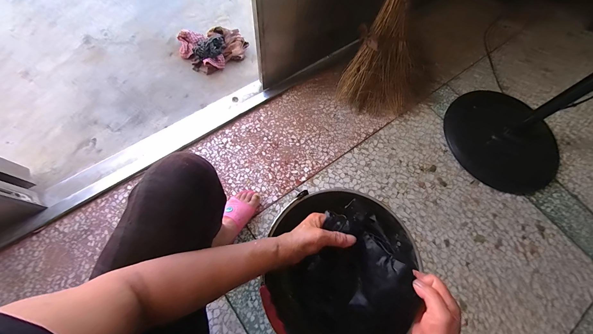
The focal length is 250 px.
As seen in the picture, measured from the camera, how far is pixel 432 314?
323mm

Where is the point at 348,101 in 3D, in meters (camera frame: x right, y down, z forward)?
(0.204, -0.253, 0.987)

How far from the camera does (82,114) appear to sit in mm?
938

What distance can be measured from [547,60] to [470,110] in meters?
0.541

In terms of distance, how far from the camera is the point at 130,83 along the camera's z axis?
1.002m

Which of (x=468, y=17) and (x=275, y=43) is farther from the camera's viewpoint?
(x=468, y=17)

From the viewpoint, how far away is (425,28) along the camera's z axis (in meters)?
1.137

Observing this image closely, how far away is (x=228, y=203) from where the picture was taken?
799mm

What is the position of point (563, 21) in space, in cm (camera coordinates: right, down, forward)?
(126.8, -69.3, 120.7)

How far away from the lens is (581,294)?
78.8 centimetres

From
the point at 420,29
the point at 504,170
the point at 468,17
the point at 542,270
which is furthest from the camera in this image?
the point at 468,17

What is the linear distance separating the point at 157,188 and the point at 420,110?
3.293 ft

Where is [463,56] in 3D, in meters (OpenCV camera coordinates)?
(0.752, -0.496, 1.142)

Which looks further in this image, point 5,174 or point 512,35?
point 512,35

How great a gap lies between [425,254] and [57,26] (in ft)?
5.676

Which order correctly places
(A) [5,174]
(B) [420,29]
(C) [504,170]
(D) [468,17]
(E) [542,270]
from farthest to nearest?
(D) [468,17], (B) [420,29], (C) [504,170], (E) [542,270], (A) [5,174]

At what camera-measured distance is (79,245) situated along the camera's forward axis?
30.08 inches

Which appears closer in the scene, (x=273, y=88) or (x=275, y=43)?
(x=275, y=43)

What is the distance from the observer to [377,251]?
0.393 m

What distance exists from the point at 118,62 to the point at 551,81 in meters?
1.824

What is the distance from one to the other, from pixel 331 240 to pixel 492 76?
1.199m

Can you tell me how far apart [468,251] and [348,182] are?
439mm

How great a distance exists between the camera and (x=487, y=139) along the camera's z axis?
3.069ft
